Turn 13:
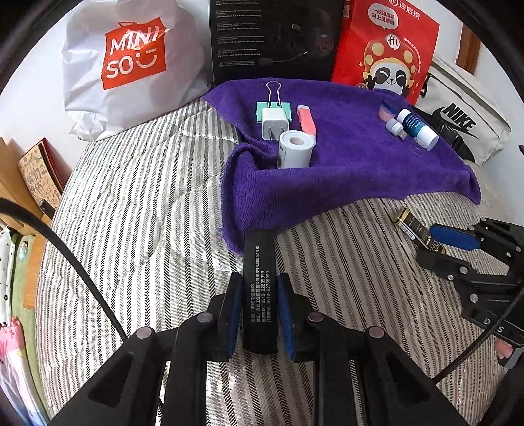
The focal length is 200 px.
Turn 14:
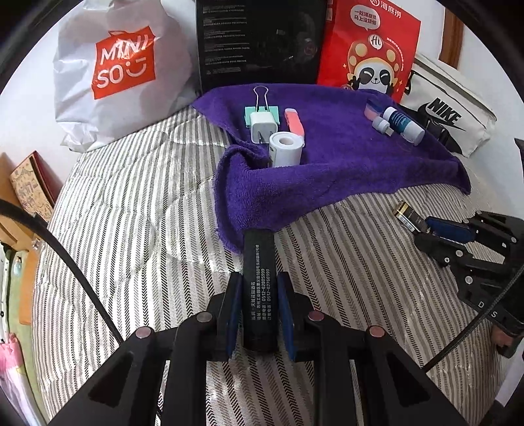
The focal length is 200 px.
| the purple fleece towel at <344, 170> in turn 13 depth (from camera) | 0.13 m |
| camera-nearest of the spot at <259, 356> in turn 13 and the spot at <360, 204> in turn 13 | The spot at <259, 356> in turn 13 |
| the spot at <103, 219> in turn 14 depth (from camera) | 0.15 m |
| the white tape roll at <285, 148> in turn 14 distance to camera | 0.15 m |
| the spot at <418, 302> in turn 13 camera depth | 0.11 m |
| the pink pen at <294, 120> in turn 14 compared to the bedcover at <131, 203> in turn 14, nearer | The bedcover |
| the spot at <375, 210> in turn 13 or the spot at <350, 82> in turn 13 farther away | The spot at <350, 82> in turn 13 |
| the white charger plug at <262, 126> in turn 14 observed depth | 0.18 m |
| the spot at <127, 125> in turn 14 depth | 0.21 m |
